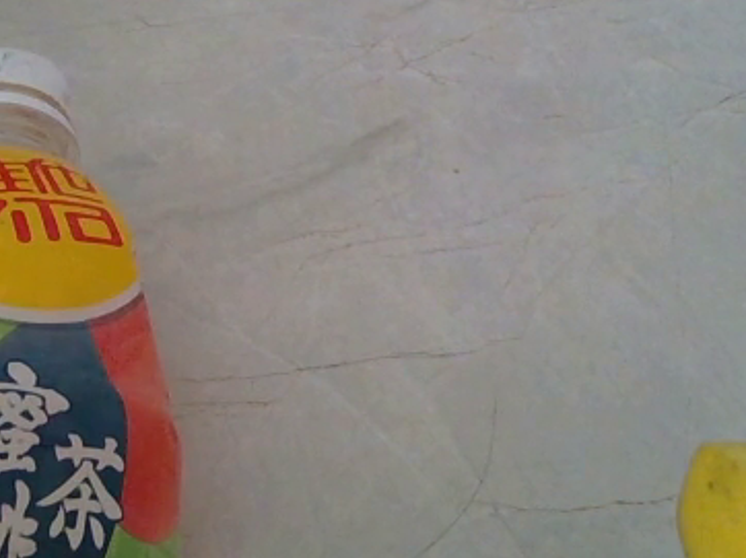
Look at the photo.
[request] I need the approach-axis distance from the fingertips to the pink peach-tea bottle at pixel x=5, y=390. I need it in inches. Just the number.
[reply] 0.9
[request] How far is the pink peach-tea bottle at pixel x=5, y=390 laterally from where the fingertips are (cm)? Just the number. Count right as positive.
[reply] -3.8
